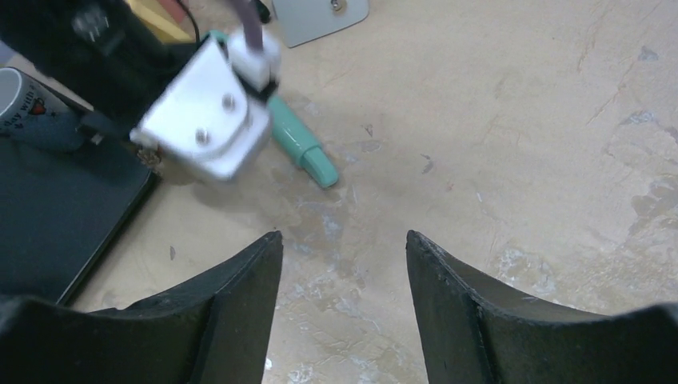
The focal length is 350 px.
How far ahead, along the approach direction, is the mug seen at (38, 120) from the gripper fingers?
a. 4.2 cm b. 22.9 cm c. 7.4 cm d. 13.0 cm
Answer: b. 22.9 cm
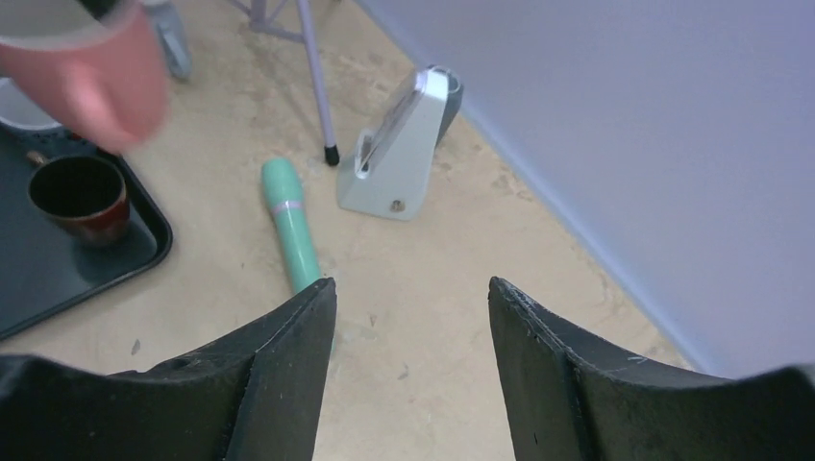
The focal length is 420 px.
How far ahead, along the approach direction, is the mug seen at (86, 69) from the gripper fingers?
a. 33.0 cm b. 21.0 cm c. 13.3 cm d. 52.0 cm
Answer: c. 13.3 cm
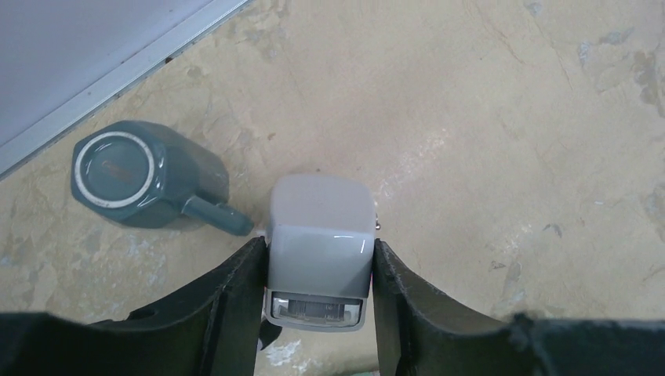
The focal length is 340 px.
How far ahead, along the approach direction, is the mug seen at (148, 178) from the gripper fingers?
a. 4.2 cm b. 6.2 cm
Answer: b. 6.2 cm
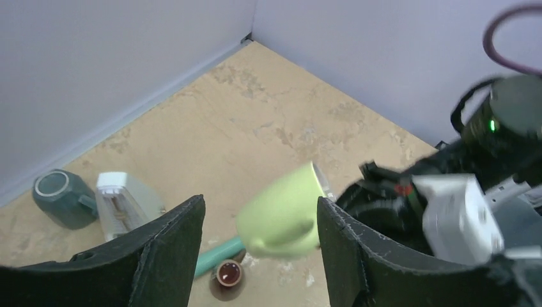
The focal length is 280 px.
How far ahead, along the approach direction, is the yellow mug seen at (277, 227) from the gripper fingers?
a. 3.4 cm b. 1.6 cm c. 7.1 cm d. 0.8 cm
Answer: a. 3.4 cm
